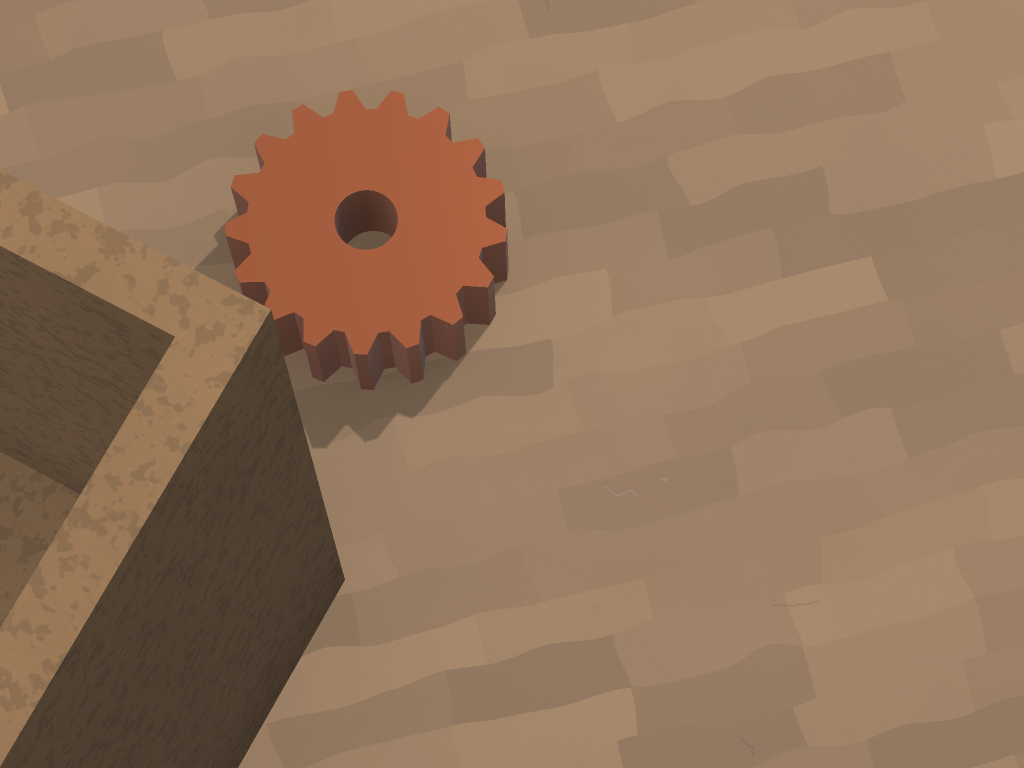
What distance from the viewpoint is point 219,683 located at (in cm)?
53.6

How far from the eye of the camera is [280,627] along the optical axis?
0.564 m

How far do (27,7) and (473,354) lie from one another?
0.124 metres

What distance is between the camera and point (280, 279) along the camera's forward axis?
1.958 ft

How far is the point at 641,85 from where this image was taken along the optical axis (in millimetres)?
634

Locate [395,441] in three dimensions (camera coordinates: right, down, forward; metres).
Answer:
(-0.024, 0.012, 0.612)

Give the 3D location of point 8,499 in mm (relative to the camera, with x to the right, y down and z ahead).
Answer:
(-102, 23, 606)

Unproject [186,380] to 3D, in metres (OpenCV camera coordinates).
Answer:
(-0.048, -0.001, 0.438)

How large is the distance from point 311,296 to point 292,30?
0.238 ft

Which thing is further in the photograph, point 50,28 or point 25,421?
point 50,28

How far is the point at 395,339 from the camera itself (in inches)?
23.41

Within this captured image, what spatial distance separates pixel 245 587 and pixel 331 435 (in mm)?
98

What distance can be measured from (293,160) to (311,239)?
0.017 m

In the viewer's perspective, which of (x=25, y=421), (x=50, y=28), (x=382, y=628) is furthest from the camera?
(x=50, y=28)

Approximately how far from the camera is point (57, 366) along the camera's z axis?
19.78 inches

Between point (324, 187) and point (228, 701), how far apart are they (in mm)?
112

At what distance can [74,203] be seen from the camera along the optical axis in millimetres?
628

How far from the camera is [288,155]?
23.81 inches

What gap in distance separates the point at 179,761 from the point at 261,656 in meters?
0.032

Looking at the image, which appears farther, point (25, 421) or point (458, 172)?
point (458, 172)

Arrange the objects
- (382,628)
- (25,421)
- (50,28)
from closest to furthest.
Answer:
(25,421), (382,628), (50,28)

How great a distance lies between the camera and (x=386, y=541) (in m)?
0.605
